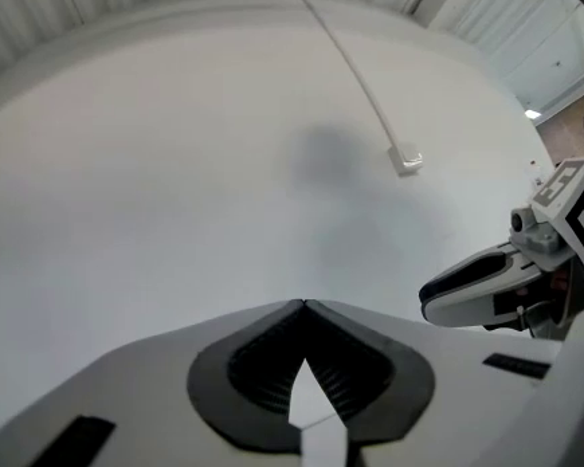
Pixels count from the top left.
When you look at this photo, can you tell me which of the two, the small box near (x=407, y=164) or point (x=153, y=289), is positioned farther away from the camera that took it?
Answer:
small box near (x=407, y=164)
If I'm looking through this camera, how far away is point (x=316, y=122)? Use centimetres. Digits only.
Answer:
52.3
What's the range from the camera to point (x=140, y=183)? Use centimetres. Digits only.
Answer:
43.3
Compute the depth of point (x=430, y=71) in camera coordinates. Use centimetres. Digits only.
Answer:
68.6
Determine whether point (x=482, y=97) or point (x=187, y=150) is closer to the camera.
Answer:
point (x=187, y=150)
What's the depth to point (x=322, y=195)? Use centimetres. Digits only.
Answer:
49.0
